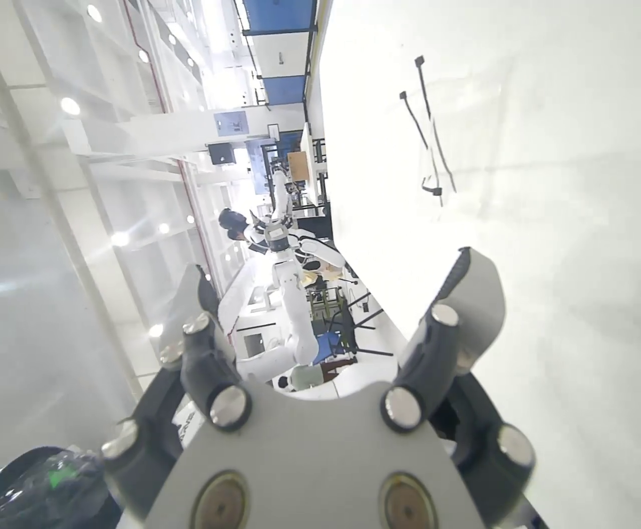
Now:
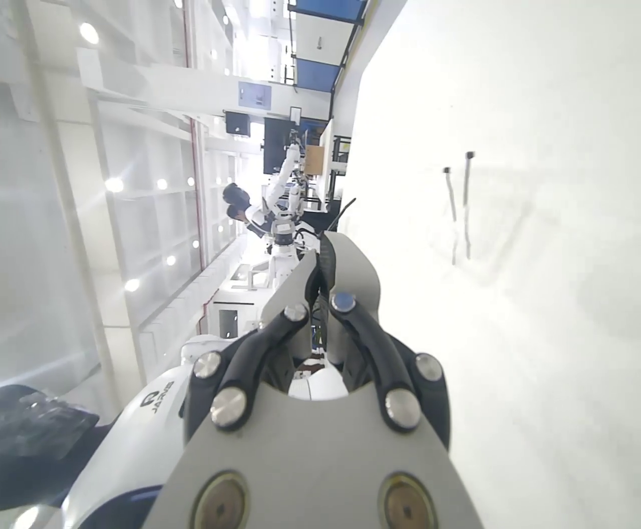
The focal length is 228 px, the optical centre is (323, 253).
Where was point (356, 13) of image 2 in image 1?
[309, 21]
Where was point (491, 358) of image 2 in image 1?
[508, 295]
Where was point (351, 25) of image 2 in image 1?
[306, 33]
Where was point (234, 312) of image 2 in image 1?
[259, 336]
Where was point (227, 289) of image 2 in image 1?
[246, 314]
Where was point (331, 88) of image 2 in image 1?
[302, 98]
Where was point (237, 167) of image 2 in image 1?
[230, 195]
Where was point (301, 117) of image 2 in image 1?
[280, 132]
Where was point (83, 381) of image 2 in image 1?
hidden
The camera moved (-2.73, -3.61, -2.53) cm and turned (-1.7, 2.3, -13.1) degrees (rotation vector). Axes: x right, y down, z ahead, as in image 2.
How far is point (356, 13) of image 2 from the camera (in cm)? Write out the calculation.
Same point in image 1: (309, 21)
Lens distortion: small
With the camera's turn undone = (309, 21) rotated by (1.7, -2.3, 13.1) degrees = (355, 9)
Shift in y = 9 − 13 = -4 px, too small to triangulate
Depth by eye ≈ 287.4 cm
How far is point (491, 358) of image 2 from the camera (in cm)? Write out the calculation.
Same point in image 1: (508, 295)
Lens distortion: small
With the camera's turn undone = (508, 295) rotated by (1.7, -2.3, 13.1) degrees = (479, 325)
Shift in y = 325 − 358 = -33 px
Pixels from centre = 325 − 253 = 72 px
Depth = (focal length × move down − pixels from centre × move ahead) / shift = (228 × (-3.61) − 72 × (-2.53)) / (-33) = (-823.08 − (-182.16)) / (-33) = -640.92 / (-33) = 19.4 cm
